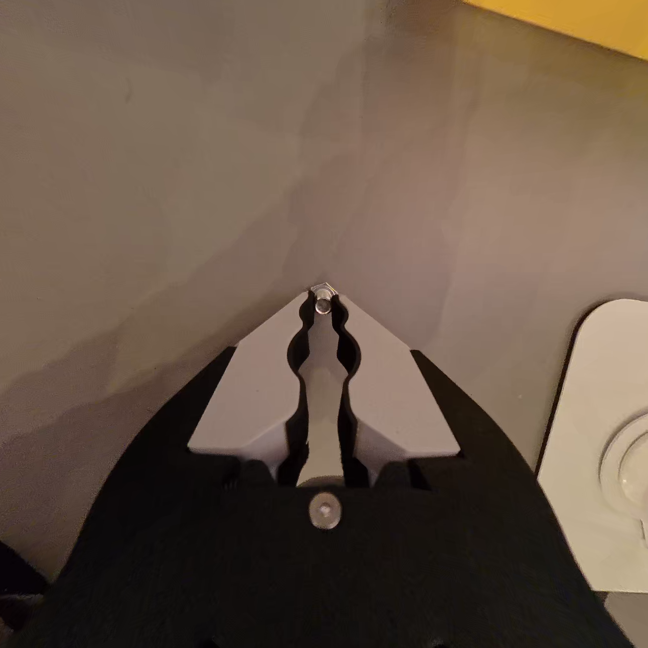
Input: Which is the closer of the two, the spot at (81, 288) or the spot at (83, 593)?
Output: The spot at (83, 593)
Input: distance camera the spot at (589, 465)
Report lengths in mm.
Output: 198 millimeters
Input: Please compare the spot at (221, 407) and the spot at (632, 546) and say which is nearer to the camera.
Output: The spot at (221, 407)
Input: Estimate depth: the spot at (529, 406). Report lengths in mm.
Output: 193 millimeters
